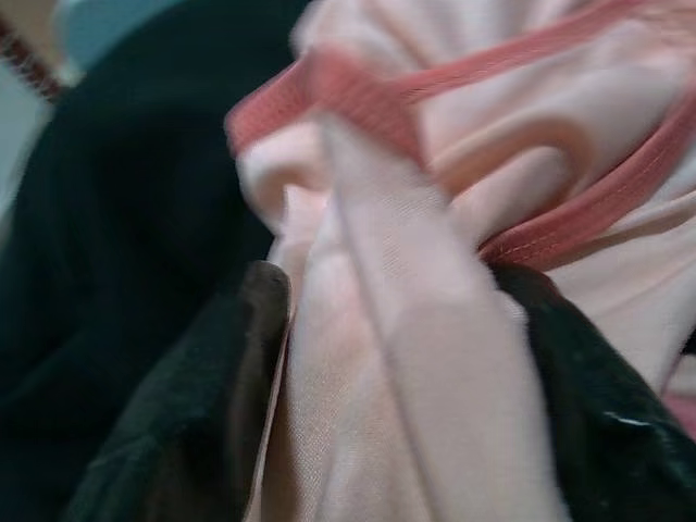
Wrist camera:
### From the camera's viewpoint, is point (654, 88) closer in than point (323, 438)?
a. No
b. Yes
a.

### Given 200 mm, is point (398, 22) nearer the camera than that?
a. No
b. Yes
b.

### For the log: distance between point (368, 225) and point (305, 169)?
a. 32 mm
b. 51 mm
c. 20 mm
a.

### Measure point (654, 88) to point (323, 438), straight line.
a. 56 mm
b. 102 mm
b.

### depth of point (480, 179)
a. 13 mm
b. 25 mm
c. 49 mm
d. 96 mm
d.

### how far between point (637, 256) and point (398, 22)
a. 153 mm
b. 23 mm
c. 43 mm
d. 81 mm
d.

### How do point (305, 169) and point (368, 225) compare, which is closer to the camera?
a. point (368, 225)
b. point (305, 169)
a.

### Is point (637, 256) nearer than 50 mm to the camera or not?
a. Yes
b. No
b.

